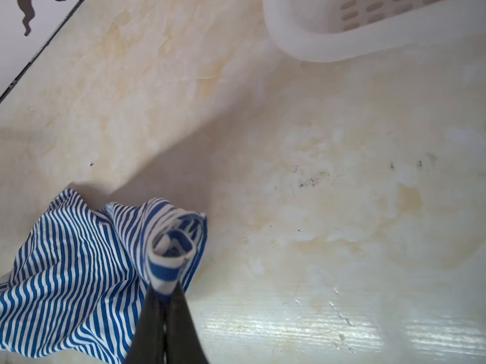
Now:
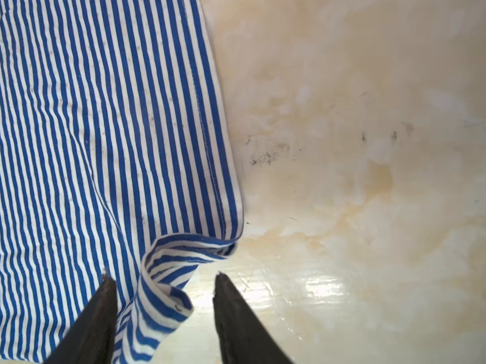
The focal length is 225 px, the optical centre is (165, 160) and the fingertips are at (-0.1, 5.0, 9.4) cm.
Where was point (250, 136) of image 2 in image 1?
[297, 166]
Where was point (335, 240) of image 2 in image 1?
[373, 246]
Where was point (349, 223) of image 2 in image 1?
[385, 233]
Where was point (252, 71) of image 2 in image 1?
[295, 121]
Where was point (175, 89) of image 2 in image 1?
[237, 133]
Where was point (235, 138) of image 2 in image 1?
[285, 168]
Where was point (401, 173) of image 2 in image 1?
[429, 194]
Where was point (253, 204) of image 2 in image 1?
[302, 216]
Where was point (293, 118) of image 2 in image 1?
[330, 152]
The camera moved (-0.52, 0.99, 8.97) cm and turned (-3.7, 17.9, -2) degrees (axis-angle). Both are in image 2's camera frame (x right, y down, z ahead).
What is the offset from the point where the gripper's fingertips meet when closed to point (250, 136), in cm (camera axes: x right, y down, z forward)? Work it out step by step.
Match in image 1: (297, 166)
Lens distortion: small
With the camera's turn undone = (297, 166) rotated by (3.7, -17.9, 2) degrees = (215, 154)
Parallax in x = 215 - 250 = -35 px
Pixels from centre = 215 - 165 = 50 px
Depth = (focal length * move right - pixels from centre * move ahead) / parallax = (225 * (-0.52) - 50 * 8.97) / (-35) = (-117 - 448.5) / (-35) = -565.5 / (-35) = 16.2 cm
Right of the camera ~ 6.2 cm
Down from the camera ~ -1.6 cm
From the fingertips = (right, down, depth) - fingertips = (6.2, -1.6, 16.2) - (-0.1, 5.0, 9.4) = (6.3, -6.6, 6.8) cm
Between the fingers? no
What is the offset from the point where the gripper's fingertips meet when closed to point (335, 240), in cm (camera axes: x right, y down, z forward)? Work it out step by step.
Match in image 1: (373, 246)
Lens distortion: small
With the camera's turn undone = (373, 246) rotated by (3.7, -17.9, 2) degrees = (265, 220)
Parallax in x = 265 - 335 = -70 px
Pixels from centre = 265 - 165 = 100 px
Depth = (focal length * move right - pixels from centre * move ahead) / parallax = (225 * (-0.52) - 100 * 8.97) / (-70) = (-117 - 897) / (-70) = -1014 / (-70) = 14.5 cm
Right of the camera ~ 11.0 cm
Down from the camera ~ 4.9 cm
From the fingertips = (right, down, depth) - fingertips = (11.0, 4.9, 14.5) - (-0.1, 5.0, 9.4) = (11.1, -0.1, 5.1) cm
Between the fingers? no
